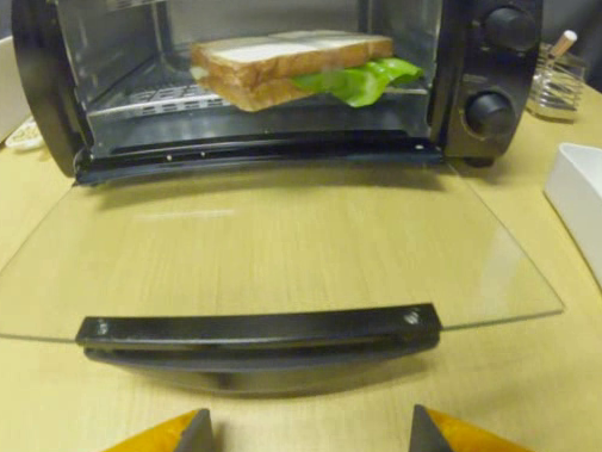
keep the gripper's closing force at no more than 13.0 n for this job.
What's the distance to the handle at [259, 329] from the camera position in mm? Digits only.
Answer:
137
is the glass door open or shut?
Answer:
open
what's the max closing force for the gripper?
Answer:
13.0 n
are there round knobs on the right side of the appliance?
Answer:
yes, black ones
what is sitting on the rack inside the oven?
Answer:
a sandwich
